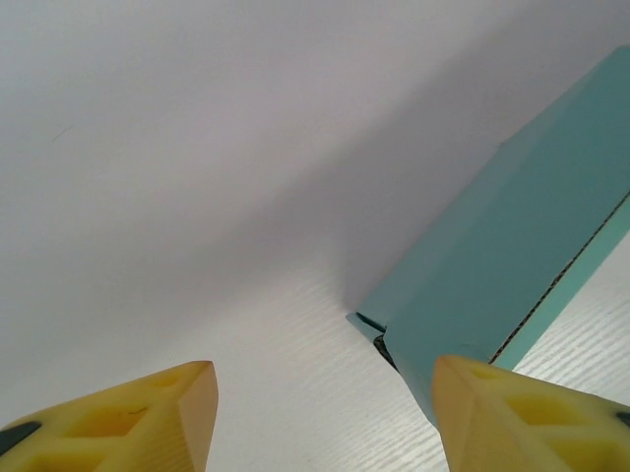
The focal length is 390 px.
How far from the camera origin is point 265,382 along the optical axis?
0.24 metres

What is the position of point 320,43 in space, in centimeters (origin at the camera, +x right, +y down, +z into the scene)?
(0.6, -13.1, 26.2)

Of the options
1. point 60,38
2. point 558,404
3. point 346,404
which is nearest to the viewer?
point 558,404

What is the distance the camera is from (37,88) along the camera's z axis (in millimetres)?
267

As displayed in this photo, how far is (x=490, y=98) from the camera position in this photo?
0.25 m

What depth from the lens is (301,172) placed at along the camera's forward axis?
252mm

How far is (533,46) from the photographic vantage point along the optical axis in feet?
0.84

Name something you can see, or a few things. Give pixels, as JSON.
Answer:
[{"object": "paper box", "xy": [492, 265]}]

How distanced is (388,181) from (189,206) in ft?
0.43

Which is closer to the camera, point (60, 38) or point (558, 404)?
point (558, 404)

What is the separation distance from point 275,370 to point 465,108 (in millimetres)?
208

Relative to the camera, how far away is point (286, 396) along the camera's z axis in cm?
23.8

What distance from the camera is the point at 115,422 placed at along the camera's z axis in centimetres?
7.3

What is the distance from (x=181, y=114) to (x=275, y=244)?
11.0 cm

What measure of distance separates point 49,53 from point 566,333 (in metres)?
0.39

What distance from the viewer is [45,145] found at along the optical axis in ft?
0.86

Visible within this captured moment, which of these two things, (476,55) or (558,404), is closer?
(558,404)

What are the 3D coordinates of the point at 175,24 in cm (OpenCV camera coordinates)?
(-9.5, -14.8, 26.8)
